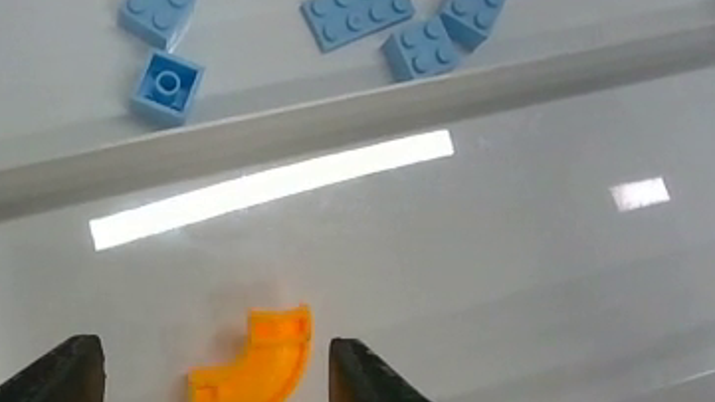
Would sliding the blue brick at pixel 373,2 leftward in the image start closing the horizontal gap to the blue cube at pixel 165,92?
yes
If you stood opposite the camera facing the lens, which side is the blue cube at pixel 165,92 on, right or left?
right
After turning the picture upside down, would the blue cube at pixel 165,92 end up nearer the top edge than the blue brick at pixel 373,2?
yes
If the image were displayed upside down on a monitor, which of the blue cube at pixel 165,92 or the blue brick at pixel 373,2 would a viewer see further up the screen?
the blue cube
